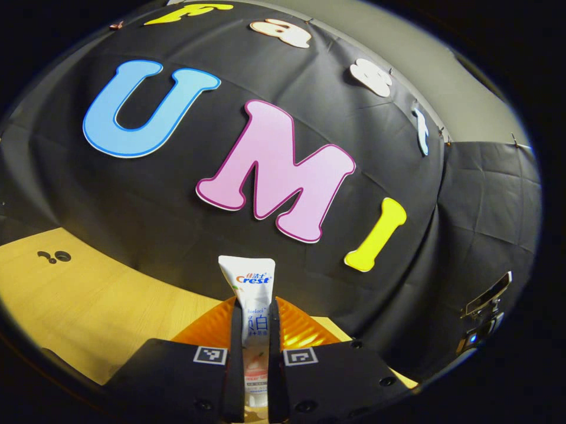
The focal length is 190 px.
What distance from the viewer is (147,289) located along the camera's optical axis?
1.233ft

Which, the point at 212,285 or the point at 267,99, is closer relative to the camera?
the point at 267,99

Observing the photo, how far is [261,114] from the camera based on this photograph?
0.394 metres

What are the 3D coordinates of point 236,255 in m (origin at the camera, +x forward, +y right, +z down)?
(0.468, -0.120, 0.130)

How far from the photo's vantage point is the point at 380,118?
53.7cm

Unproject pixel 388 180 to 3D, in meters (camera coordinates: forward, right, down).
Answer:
(0.576, 0.367, -0.123)

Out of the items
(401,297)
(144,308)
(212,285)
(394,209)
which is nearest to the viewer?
(144,308)

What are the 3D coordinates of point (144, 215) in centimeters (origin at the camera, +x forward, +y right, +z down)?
(36.5, -33.1, 0.8)

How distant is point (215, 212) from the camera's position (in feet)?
1.370

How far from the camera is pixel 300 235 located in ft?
1.642

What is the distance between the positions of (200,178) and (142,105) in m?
0.263

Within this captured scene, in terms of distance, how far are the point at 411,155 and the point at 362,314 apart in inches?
31.89

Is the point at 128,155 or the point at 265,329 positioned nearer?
the point at 265,329

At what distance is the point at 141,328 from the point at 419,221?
102.8 centimetres

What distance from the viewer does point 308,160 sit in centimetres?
46.3

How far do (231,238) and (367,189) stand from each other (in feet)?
1.440

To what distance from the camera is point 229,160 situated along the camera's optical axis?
39.4cm

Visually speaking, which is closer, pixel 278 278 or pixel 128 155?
pixel 128 155

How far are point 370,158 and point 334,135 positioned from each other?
0.504ft

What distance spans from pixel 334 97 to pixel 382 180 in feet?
1.109

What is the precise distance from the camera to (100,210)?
12.62 inches

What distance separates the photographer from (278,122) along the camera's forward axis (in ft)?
1.360

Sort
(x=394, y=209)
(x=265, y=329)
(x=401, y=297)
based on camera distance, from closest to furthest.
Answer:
(x=265, y=329) < (x=394, y=209) < (x=401, y=297)
